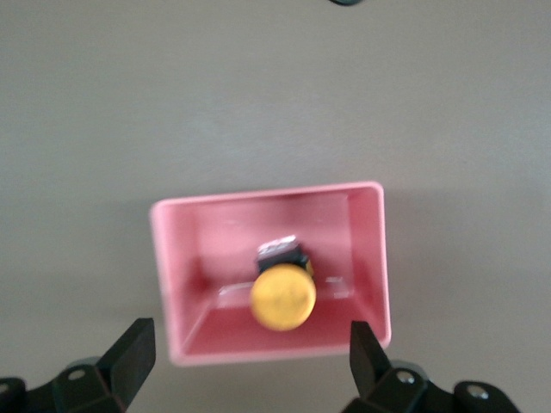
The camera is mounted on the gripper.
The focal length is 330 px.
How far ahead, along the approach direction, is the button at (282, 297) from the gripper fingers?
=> About 3.7 cm, forward only.
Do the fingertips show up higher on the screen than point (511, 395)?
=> Yes.
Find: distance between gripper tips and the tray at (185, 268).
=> That's about 10.2 cm.
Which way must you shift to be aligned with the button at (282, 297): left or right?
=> Right, no doubt.
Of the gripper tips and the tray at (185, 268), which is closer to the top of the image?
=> The tray at (185, 268) is nearer the top of the image than the gripper tips.
